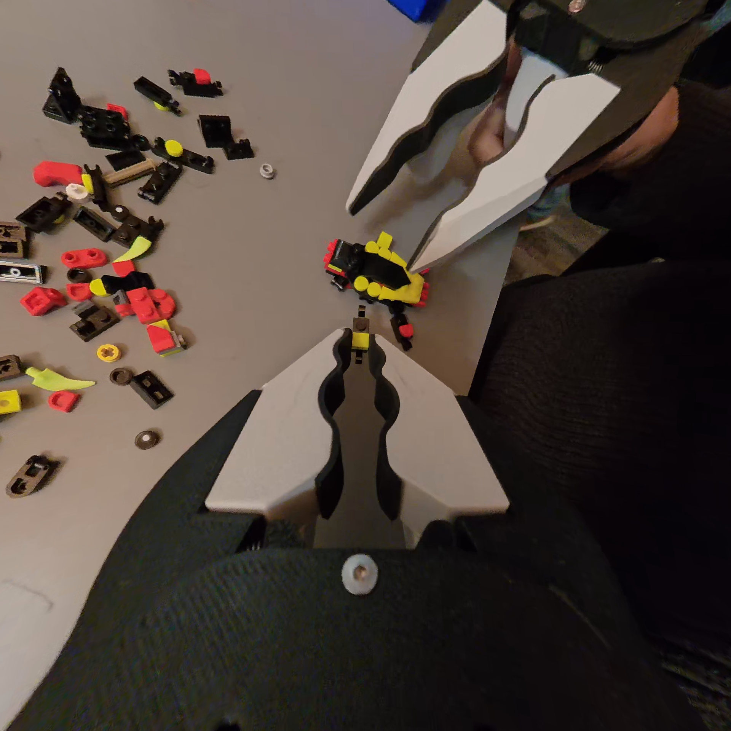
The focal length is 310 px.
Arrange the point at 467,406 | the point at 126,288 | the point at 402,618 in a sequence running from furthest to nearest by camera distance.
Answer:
the point at 126,288 → the point at 467,406 → the point at 402,618

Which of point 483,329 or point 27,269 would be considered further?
point 483,329

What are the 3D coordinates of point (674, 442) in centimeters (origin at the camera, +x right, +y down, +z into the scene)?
(13.8, 3.4, 13.7)

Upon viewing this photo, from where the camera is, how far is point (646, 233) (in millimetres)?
235

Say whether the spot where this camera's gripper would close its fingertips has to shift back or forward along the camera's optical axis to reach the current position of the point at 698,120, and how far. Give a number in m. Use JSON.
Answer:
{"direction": "forward", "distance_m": 0.034}

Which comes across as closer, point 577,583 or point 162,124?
point 577,583

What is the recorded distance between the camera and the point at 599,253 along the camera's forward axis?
310 millimetres

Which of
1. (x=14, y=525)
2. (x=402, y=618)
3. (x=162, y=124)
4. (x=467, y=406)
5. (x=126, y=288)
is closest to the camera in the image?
(x=402, y=618)

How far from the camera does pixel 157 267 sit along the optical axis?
0.152m

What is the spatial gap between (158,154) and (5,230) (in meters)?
0.077

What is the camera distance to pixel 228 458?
7.4 cm

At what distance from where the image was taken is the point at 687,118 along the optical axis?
18.7 cm

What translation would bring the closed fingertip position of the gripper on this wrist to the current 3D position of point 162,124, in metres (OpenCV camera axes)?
(-0.113, -0.120, 0.018)

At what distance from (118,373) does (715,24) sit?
3.443ft

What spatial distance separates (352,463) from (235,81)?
9.69 inches

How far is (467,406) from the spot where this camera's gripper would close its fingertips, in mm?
73

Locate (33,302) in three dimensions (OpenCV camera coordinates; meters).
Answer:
(-0.139, -0.026, 0.128)

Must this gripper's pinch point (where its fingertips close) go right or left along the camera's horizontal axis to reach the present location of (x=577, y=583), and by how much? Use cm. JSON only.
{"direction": "right", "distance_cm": 3.6}

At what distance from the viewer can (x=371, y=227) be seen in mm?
207

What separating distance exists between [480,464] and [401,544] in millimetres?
115

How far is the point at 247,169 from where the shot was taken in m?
0.183

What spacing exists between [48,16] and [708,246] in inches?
17.06

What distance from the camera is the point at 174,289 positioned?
153 millimetres

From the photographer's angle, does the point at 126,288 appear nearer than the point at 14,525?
No

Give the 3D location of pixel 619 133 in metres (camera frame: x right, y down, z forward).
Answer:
(0.099, -0.090, 0.119)

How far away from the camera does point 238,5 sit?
210 mm

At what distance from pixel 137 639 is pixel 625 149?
27.9 centimetres
